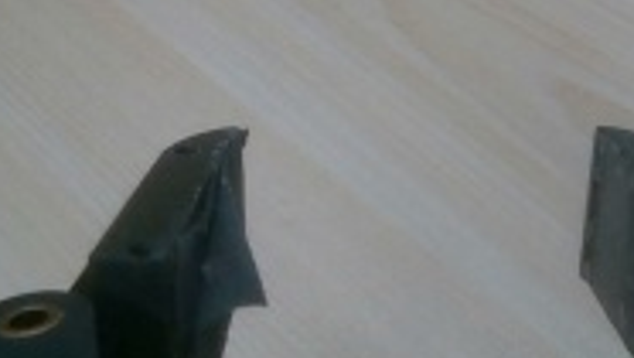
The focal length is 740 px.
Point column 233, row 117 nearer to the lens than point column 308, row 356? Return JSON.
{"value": false}
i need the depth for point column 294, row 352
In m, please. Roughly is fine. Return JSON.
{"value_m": 0.17}
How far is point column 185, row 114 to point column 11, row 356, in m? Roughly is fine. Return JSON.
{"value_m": 0.15}
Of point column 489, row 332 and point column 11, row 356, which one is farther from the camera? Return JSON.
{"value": "point column 489, row 332"}
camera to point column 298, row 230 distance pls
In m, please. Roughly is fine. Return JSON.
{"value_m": 0.19}
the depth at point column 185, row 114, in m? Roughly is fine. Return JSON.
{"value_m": 0.21}
